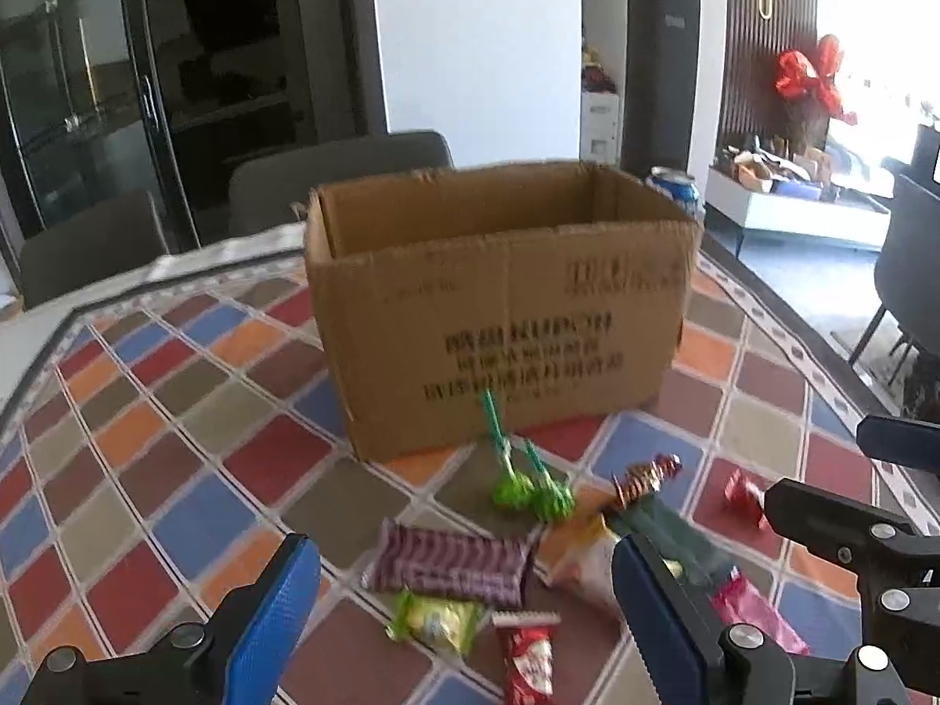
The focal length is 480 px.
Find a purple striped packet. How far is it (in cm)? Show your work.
Pixel: (448, 562)
Edges: (378, 550), (532, 572)
Size in the image = sqrt((532 - 378)**2 + (572 - 550)**2) = 156 px
Actual size ~ 8.9 cm
Depth = focal length * actual size / size in the image = 480 * 8.9 / 156 = 27.4 cm
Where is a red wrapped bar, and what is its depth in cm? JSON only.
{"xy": [528, 670], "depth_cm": 20.3}
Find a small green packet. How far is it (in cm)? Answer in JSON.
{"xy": [437, 619], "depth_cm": 23.0}
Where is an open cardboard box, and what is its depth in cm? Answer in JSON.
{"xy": [503, 321], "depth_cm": 26.3}
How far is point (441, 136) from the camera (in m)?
0.677
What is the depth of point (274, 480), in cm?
31.9
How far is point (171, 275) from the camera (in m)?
0.595
